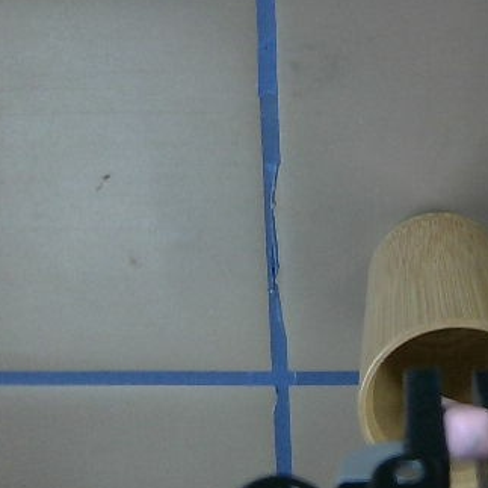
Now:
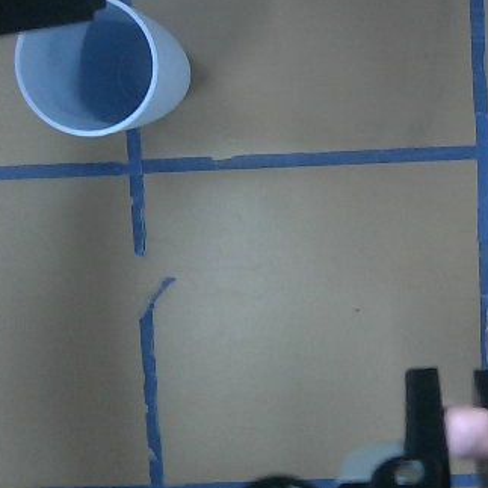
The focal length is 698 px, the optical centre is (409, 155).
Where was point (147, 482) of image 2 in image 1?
out of view
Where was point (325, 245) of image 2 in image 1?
[57, 93]
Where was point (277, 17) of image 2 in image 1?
out of view
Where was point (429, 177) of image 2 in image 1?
[191, 7]
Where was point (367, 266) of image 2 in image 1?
[115, 123]
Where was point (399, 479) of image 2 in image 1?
on the gripper
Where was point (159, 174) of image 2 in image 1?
out of view
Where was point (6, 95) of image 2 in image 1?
out of view
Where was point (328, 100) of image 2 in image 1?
out of view
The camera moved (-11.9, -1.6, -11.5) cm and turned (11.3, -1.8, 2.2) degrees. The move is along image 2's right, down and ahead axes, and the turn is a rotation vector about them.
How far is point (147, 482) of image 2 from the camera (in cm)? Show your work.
Match in image 1: out of view, so can't triangulate
Estimated depth ≈ 51.4 cm
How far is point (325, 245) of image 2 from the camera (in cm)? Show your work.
Match in image 1: (57, 93)
Lens distortion: small
Corrected for the turn = (57, 93) rotated by (-11.3, 1.8, -2.2) degrees = (83, 244)
Parallax in x = 83 − 325 = -242 px
Pixels from centre = 83 − 409 = -326 px
Depth = (focal length × move right − pixels from centre × move ahead) ÷ parallax = (698 × (-11.9) − (-326) × (-11.5)) ÷ (-242) = (-8306.2 − 3749) ÷ (-242) = -12055.2 ÷ (-242) = 49.8 cm
